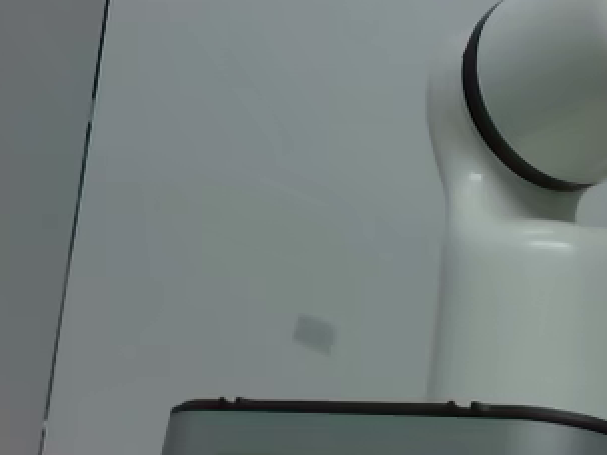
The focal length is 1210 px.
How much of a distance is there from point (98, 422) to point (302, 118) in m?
0.28

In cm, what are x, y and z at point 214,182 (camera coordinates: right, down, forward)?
(-6.8, -3.5, 93.1)

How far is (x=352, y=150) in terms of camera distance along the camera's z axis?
2.987ft

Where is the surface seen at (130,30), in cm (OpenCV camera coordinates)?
(-13.8, -15.8, 97.0)

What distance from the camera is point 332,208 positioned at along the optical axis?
0.91m

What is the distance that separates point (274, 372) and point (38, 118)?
25.6 cm

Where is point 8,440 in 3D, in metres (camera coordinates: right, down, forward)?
(-0.216, 0.156, 0.875)

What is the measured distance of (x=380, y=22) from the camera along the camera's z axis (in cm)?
92.3

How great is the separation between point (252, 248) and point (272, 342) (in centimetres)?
7.3

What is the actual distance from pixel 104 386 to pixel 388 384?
21.7 cm

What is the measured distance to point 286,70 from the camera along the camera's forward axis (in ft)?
3.06

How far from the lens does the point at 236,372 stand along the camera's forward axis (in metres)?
0.90

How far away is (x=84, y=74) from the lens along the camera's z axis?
95.9 centimetres

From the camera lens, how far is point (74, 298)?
94.0cm

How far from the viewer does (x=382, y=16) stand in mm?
923

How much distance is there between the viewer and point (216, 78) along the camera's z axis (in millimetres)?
946

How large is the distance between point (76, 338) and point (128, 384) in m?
0.06

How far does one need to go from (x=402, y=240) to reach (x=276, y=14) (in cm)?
20.4
